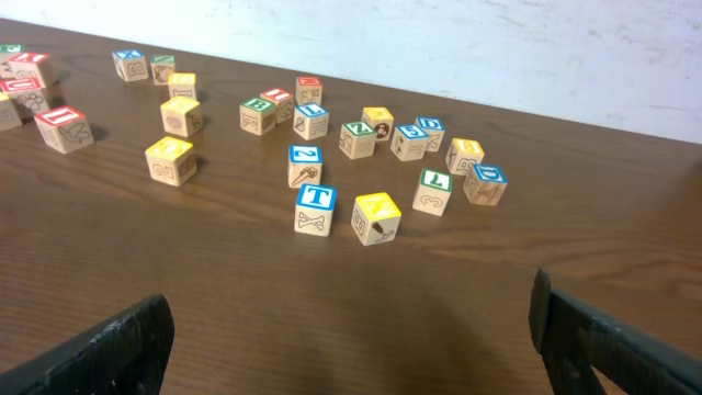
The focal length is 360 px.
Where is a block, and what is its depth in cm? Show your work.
Position in the image: (376, 214)
Edges: (352, 222), (400, 214)
Size in the image = sqrt((400 - 352)^2 + (222 - 214)^2) = 49 px
True size ≈ 4.1 cm
Distance = focal length * true size / size in the image = 360 * 4.1 / 49 = 30.1 cm
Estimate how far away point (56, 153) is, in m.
0.335
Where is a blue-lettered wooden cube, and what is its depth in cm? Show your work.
Position in the image: (305, 154)
Edges: (289, 166), (321, 166)
Size in the image = 321 - 289 = 32 px
True size ≈ 3.0 cm
Distance = focal length * true size / size in the image = 360 * 3.0 / 32 = 33.8 cm
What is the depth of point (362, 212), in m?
0.289
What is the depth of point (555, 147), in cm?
48.5
